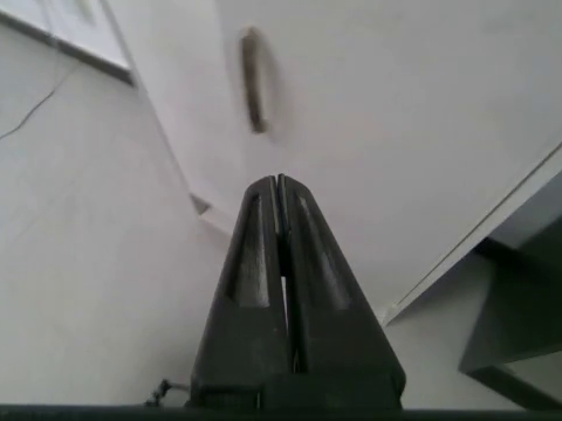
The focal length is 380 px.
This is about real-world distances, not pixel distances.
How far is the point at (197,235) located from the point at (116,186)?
32 cm.
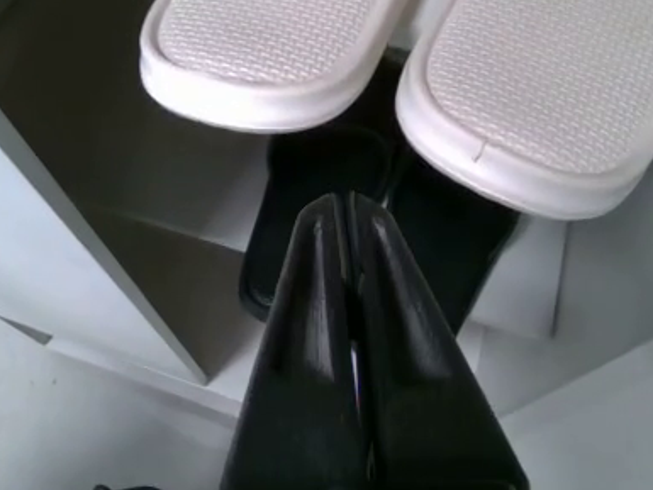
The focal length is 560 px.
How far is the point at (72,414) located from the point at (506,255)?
63 cm.
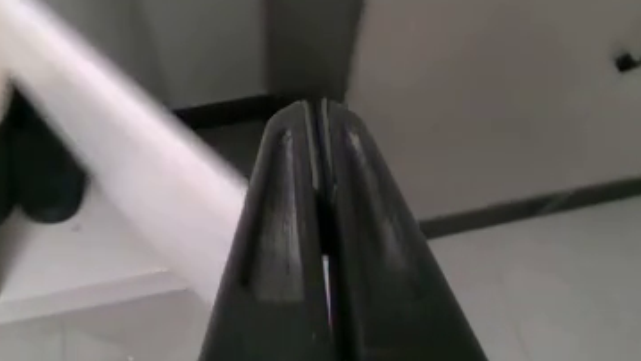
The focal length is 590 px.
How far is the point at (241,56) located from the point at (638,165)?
66 cm.
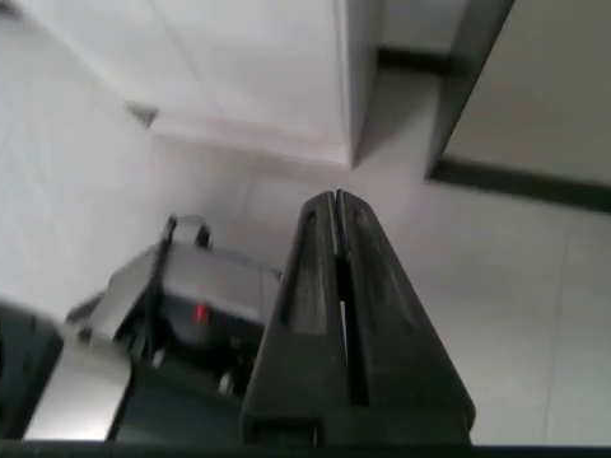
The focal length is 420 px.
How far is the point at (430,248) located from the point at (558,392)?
43 cm.
